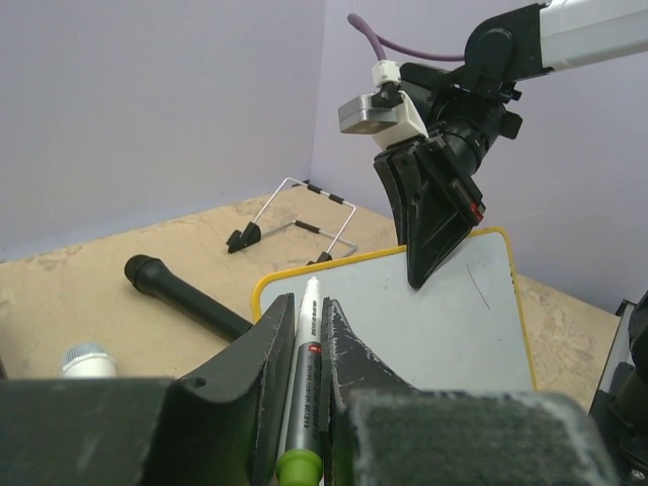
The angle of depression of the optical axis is 28°.
